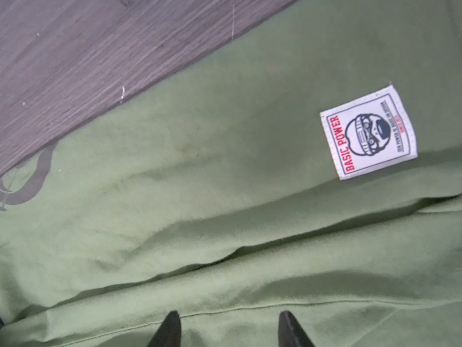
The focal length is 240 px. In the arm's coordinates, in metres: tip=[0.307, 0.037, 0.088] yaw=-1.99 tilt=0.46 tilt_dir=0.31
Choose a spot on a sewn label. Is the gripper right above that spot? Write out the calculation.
Sewn label: pixel (369, 132)
Where the gripper would land: (267, 247)
Offset right in the picture ~ 0.060 m
Offset up in the picture ~ 0.073 m
Picture right, in the arm's axes = (cos(yaw), sin(yaw)) = (cos(-1.99), sin(-1.99)) = (-0.407, -0.913)
Picture up, in the arm's axes = (-sin(yaw), cos(yaw)) = (0.913, -0.407)
Move = offset right * picture right + offset up * picture up = 0.060 * (-0.407, -0.913) + 0.073 * (0.913, -0.407) = (0.042, -0.084) m
New position = tip + move = (0.307, 0.037) + (0.042, -0.084) = (0.349, -0.047) m
Distance to move = sqrt(0.042**2 + (-0.084)**2) = 0.094 m
Lined up (within 0.02 m)? 0.094 >= 0.02, so no
